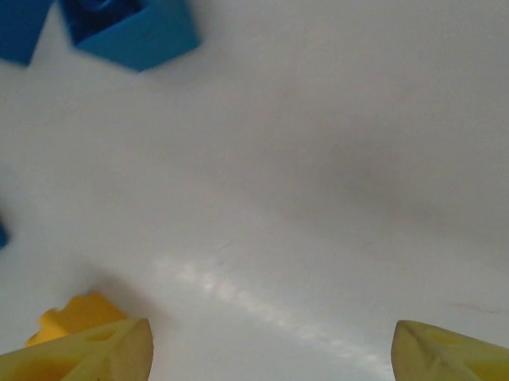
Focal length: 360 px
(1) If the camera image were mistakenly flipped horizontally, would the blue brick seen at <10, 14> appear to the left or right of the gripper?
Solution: right
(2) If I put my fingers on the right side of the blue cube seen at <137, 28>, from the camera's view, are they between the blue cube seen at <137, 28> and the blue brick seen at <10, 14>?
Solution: no
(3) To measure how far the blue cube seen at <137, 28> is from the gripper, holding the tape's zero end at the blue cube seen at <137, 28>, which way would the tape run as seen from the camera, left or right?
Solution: right
